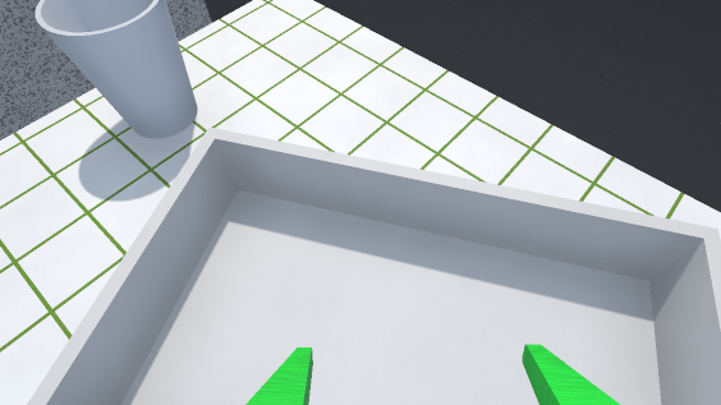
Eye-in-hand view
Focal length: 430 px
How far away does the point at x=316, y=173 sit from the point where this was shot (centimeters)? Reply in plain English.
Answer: Seen from the camera, the point at x=316, y=173 lies at a depth of 24.2 cm.
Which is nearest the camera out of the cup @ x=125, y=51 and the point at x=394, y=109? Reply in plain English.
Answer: Between the cup @ x=125, y=51 and the point at x=394, y=109, the one that comes first in depth is the cup @ x=125, y=51.
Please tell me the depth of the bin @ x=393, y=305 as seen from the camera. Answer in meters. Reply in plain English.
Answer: Looking through the camera, the bin @ x=393, y=305 is about 0.234 m away.
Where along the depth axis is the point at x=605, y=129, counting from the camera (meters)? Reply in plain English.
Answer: From the viewpoint of this photo, the point at x=605, y=129 is 1.449 m away.
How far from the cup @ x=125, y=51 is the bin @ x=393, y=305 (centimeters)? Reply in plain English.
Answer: The cup @ x=125, y=51 lies at a distance from the bin @ x=393, y=305 of about 20.7 cm.
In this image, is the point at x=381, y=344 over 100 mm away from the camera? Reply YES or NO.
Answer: YES.
